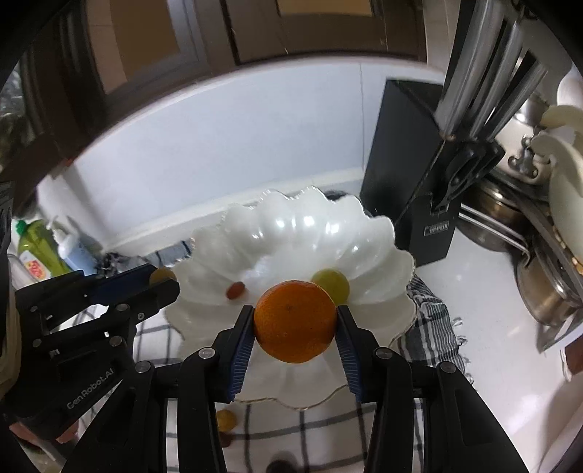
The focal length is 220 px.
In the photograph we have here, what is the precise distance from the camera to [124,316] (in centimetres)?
9.2

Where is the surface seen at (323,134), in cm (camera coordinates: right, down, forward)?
(4.5, -18.2, 31.8)

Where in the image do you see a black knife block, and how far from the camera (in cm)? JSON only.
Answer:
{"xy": [411, 170], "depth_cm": 19.3}

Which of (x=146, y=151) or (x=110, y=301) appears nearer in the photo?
(x=110, y=301)

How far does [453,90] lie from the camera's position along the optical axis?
3.90 inches

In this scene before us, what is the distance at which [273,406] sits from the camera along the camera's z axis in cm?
20.0

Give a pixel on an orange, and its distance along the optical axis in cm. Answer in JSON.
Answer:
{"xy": [294, 321], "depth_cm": 9.8}

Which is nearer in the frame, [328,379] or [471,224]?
[328,379]

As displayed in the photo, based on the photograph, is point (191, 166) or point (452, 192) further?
point (191, 166)

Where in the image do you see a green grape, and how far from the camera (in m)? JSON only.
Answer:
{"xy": [333, 282], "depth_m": 0.239}

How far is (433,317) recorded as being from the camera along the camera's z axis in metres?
0.232

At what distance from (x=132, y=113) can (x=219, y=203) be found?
0.252 m

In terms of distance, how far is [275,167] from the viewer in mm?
350

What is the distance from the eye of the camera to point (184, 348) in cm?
19.3

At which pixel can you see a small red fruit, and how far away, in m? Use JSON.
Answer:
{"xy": [236, 290], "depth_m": 0.284}

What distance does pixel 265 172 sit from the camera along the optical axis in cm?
35.2

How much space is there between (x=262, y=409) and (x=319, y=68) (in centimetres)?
43.5

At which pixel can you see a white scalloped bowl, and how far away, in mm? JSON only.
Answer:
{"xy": [291, 226], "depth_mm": 329}

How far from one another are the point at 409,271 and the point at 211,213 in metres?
0.319

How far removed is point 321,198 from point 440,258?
7.81 inches

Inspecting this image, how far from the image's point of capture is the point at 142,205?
13.31 inches

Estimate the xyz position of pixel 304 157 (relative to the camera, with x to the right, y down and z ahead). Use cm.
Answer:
(1.6, -15.2, 34.4)
